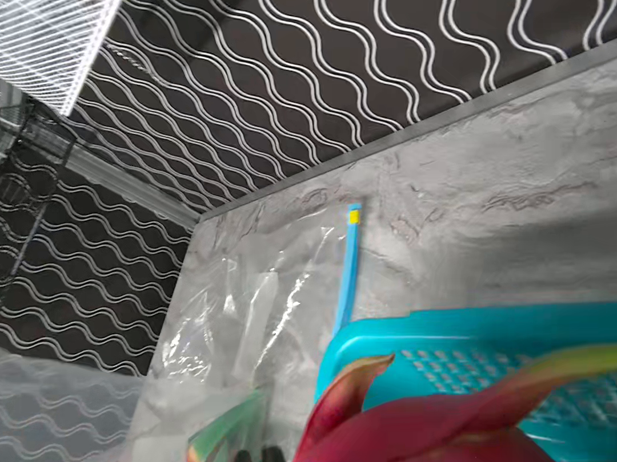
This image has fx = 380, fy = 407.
the spot at (552, 169) compared to the spot at (479, 327), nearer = the spot at (479, 327)
farther from camera (the spot at (92, 80) vs the spot at (359, 266)) = the spot at (92, 80)
greater camera distance (the spot at (469, 67), the spot at (154, 240)) = the spot at (154, 240)
measured distance the spot at (92, 80) to the spot at (154, 240) = 36.3 centimeters
depth at the spot at (169, 145) = 66.3 centimeters
range the spot at (359, 266) to the spot at (479, 327) = 22.6 centimeters
